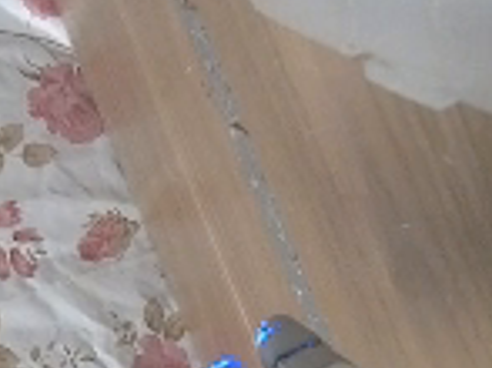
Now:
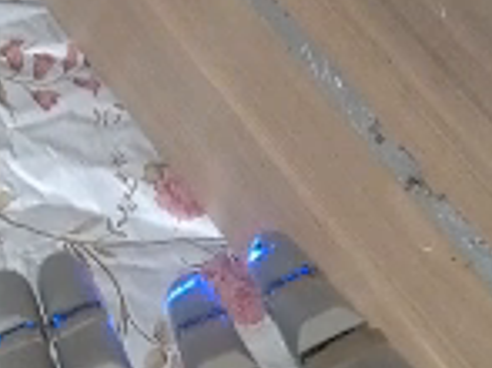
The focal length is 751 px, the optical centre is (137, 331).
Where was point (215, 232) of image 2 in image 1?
[66, 39]
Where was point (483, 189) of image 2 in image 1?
out of view
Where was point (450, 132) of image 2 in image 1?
out of view
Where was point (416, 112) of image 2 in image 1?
out of view
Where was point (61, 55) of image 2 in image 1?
out of view
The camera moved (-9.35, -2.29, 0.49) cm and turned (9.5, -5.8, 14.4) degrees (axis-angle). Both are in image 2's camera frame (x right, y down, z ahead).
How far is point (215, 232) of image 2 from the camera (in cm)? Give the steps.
Same point in image 1: (66, 39)
Lens distortion: small, but non-square pixels can throw off triangulation
Depth ≈ 58.5 cm
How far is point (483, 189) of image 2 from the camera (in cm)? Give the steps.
Same point in image 1: out of view, so can't triangulate
Depth ≈ 27.5 cm
